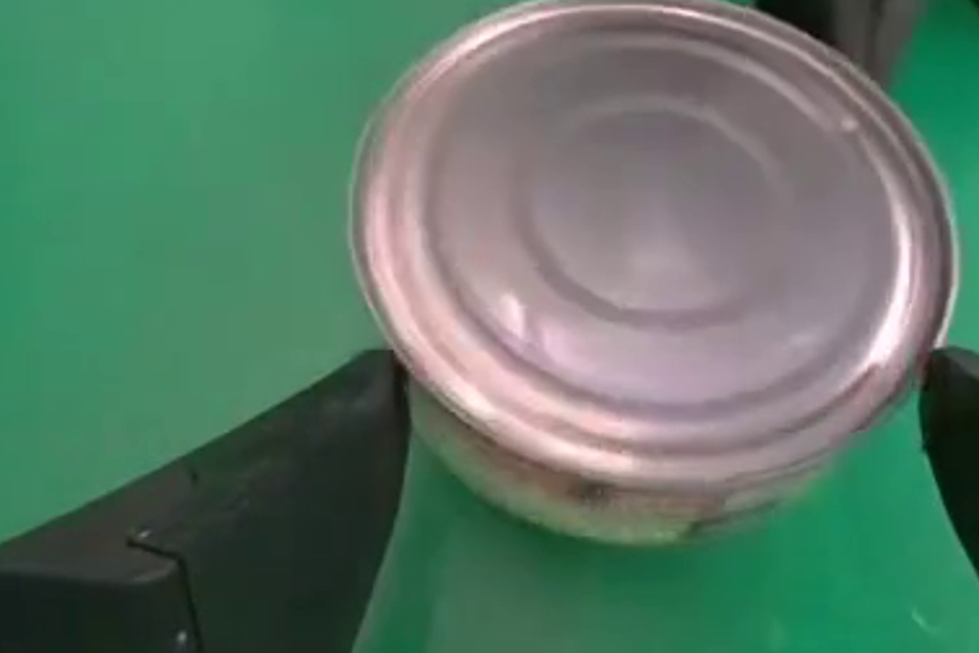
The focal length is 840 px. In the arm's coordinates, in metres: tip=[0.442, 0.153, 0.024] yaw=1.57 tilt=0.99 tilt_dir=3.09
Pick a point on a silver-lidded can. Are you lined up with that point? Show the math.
Silver-lidded can: pixel (653, 250)
Spot straight below the gripper: (669, 381)
Gap right in the picture ≈ -0.002 m
Gap up in the picture ≈ 0.016 m
Picture right, in the arm's axes = (cos(yaw), sin(yaw)) = (cos(1.57), sin(1.57)) = (0.001, 1.000)
Picture up, in the arm's axes = (-sin(yaw), cos(yaw)) = (-1.000, 0.001)
Move = gap right × picture right + gap up × picture up = -0.002 × (0.001, 1.000) + 0.016 × (-1.000, 0.001) = (-0.016, -0.002) m
Target = tip + move = (0.442, 0.153) + (-0.016, -0.002) = (0.426, 0.151) m
Length of the move = √((-0.016)² + (-0.002)²) = 0.016 m
Lined up (within 0.02 m)? 0.016 < 0.02, so yes
